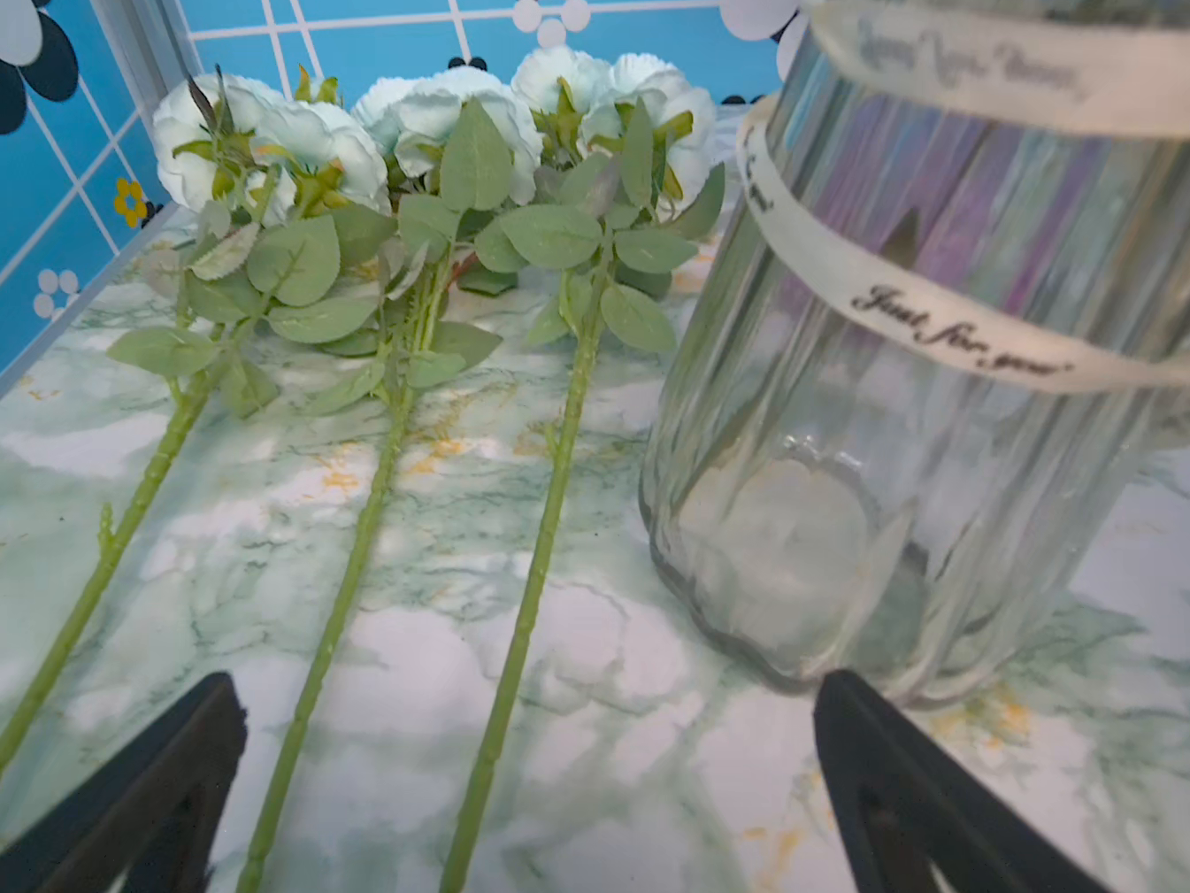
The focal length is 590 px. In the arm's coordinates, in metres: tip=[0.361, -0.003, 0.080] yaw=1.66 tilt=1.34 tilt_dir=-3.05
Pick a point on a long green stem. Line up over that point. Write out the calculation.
Long green stem: pixel (491, 747)
Spot straight below the gripper: (527, 842)
Error right in the image: about -0.008 m
Error up in the image: about 0.019 m
Image right, in the arm's axes = (cos(yaw), sin(yaw)) = (cos(1.66), sin(1.66)) = (-0.089, 0.996)
Image up, in the arm's axes = (-sin(yaw), cos(yaw)) = (-0.996, -0.089)
Move = error right * image right + error up * image up = -0.008 * (-0.089, 0.996) + 0.019 * (-0.996, -0.089) = (-0.018, -0.010) m
Target = tip + move = (0.361, -0.003) + (-0.018, -0.010) = (0.343, -0.013) m
Distance to move = sqrt((-0.018)^2 + (-0.010)^2) = 0.021 m
Lined up to begin with (within 0.02 m)? 0.021 >= 0.02, so no
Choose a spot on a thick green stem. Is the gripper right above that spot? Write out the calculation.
Thick green stem: pixel (202, 386)
Spot straight below the gripper: (527, 842)
Error right in the image: about -0.121 m
Error up in the image: about 0.130 m
Image right, in the arm's axes = (cos(yaw), sin(yaw)) = (cos(1.66), sin(1.66)) = (-0.089, 0.996)
Image up, in the arm's axes = (-sin(yaw), cos(yaw)) = (-0.996, -0.089)
Move = error right * image right + error up * image up = -0.121 * (-0.089, 0.996) + 0.130 * (-0.996, -0.089) = (-0.119, -0.132) m
Target = tip + move = (0.361, -0.003) + (-0.119, -0.132) = (0.242, -0.135) m
Distance to move = sqrt((-0.119)^2 + (-0.132)^2) = 0.178 m
Lined up (within 0.02 m)? 0.178 >= 0.02, so no
